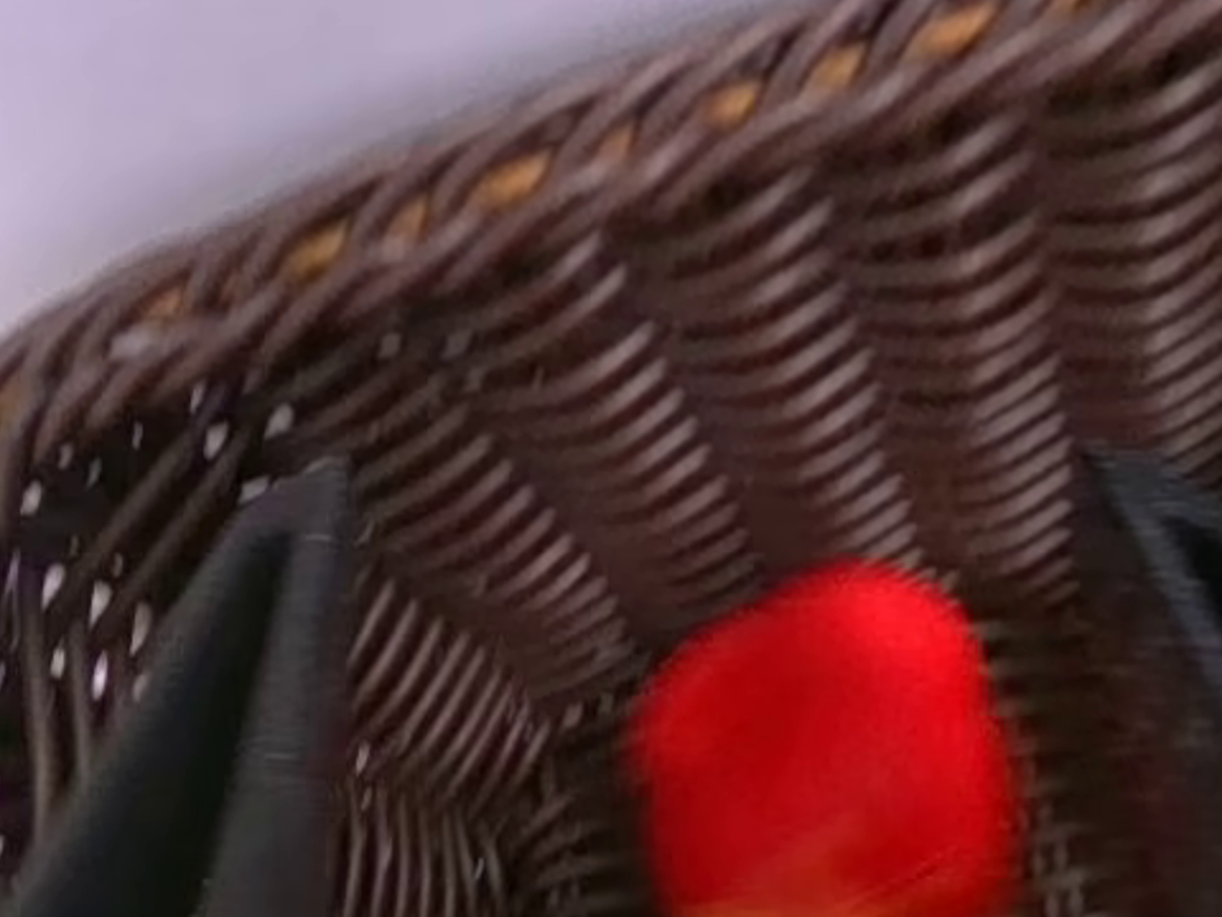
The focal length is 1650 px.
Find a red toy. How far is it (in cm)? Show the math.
Location: (810, 742)
Edges: (647, 841), (1005, 739)
Size in pixels = sqrt((1005 - 647)^2 + (841 - 739)^2) = 372 px
True size ≈ 4.8 cm
Depth = focal length * true size / size in pixels = 1650 * 4.8 / 372 = 21.3 cm
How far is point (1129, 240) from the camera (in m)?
0.163
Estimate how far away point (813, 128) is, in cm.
14.0
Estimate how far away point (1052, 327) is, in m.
0.173
